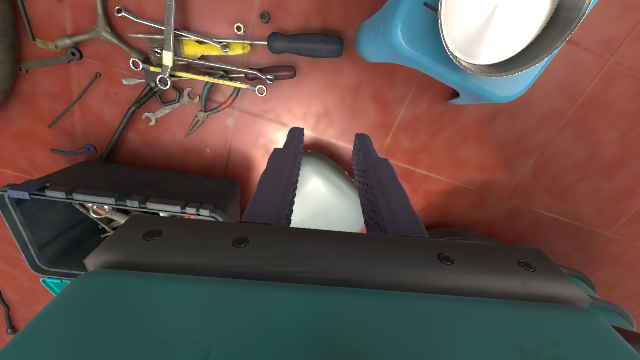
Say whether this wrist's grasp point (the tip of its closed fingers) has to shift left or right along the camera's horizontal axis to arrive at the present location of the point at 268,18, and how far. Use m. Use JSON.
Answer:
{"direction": "left", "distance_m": 0.091}

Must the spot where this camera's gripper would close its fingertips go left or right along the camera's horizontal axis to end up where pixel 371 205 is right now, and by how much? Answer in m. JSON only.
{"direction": "right", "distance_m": 0.019}

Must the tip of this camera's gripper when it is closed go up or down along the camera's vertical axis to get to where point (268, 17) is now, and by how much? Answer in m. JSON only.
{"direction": "up", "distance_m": 0.237}

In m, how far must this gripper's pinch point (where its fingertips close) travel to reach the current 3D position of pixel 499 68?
0.242

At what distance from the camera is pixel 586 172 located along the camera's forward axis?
21.58 inches

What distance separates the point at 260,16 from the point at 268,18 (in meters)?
0.013

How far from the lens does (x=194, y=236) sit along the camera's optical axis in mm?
72

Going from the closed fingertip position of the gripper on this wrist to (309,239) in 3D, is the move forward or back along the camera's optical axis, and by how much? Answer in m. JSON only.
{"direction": "back", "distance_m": 0.130}

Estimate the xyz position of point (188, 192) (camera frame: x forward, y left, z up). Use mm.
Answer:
(493, 251, -24)

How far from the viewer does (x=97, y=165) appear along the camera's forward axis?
0.538m

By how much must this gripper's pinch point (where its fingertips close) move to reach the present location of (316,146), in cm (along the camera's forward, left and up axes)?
(32.7, 1.4, 4.1)

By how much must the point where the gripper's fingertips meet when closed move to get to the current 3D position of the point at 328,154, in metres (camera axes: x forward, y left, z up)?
(0.334, -0.011, 0.025)

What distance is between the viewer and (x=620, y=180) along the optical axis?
0.555 meters

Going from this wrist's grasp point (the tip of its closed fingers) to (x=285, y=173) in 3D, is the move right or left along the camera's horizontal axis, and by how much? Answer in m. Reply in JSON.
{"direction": "left", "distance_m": 0.024}

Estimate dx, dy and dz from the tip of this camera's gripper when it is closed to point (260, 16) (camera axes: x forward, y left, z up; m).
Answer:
(0.216, 0.104, 0.238)

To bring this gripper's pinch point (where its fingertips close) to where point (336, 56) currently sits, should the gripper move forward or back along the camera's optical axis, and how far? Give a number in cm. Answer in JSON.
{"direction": "forward", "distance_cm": 22.4}

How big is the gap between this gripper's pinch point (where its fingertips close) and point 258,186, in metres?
0.099
